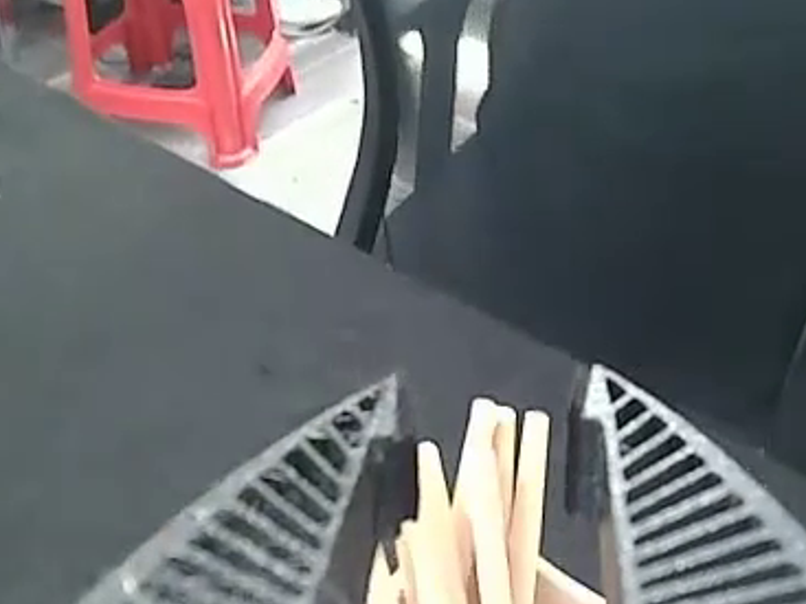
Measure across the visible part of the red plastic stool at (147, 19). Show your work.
Real size ≈ 26.5 cm
Edges: (66, 28), (274, 5)
Size in the image = sqrt((274 - 66)^2 + (28 - 5)^2) = 209 px
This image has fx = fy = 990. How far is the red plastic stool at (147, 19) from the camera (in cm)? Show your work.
Depth = focal length * real size / size in the image = 990 * 26.5 / 209 = 125.5 cm
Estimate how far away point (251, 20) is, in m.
1.395
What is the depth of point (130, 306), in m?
0.449
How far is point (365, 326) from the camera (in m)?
0.447
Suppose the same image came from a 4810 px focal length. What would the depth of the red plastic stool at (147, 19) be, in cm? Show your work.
Depth = focal length * real size / size in the image = 4810 * 26.5 / 209 = 609.9 cm
